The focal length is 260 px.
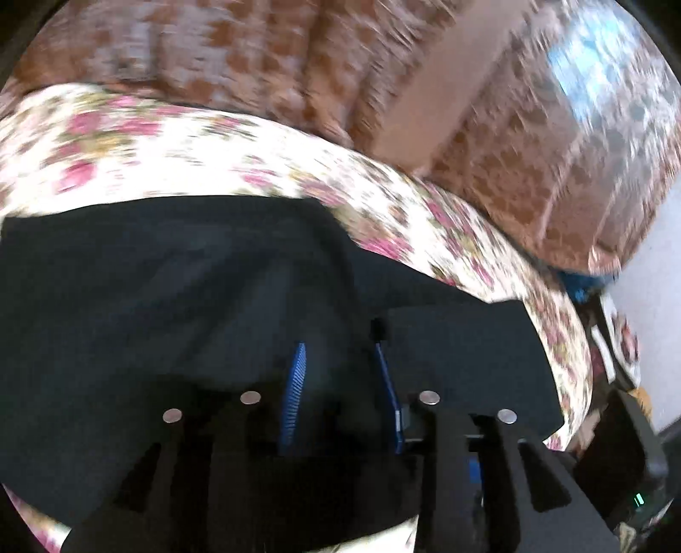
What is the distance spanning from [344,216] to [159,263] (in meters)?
0.204

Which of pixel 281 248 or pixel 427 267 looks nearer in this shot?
pixel 281 248

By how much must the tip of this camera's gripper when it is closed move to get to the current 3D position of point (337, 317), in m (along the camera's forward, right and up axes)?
(0.049, -0.002, 0.013)

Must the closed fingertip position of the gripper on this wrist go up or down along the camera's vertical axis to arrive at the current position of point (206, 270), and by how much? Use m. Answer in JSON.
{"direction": "up", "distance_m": 0.044}

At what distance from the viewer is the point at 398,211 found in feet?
1.201

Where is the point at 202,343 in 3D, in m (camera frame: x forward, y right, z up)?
(0.129, -0.077, -0.033)

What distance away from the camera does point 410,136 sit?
397mm

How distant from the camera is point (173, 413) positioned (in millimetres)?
65

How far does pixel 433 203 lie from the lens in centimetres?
44.6

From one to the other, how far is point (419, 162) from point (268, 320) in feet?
1.370

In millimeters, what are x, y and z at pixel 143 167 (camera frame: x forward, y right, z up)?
(191, -200, 119)

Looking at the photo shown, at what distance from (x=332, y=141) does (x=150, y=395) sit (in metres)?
0.445

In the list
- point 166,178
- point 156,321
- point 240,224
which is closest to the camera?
point 156,321

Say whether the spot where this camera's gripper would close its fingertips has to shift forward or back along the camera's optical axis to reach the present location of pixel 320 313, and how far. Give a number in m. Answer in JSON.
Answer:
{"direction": "forward", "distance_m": 0.044}

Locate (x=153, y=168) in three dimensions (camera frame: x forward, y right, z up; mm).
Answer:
(196, -190, 118)

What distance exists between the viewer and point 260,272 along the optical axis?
0.540ft

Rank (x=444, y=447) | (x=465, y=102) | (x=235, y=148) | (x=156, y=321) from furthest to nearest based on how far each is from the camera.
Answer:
(x=465, y=102)
(x=235, y=148)
(x=156, y=321)
(x=444, y=447)

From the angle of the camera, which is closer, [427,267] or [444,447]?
[444,447]

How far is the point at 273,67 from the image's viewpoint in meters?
0.289

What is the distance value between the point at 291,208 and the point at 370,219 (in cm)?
14.3

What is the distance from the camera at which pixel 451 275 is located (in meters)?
0.343

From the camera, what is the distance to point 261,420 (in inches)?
2.71

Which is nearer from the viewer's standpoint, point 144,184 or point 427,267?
point 144,184

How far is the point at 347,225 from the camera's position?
28.2 cm

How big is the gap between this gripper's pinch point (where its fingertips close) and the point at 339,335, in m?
0.043

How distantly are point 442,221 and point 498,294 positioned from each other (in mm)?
165

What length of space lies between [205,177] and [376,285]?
197mm
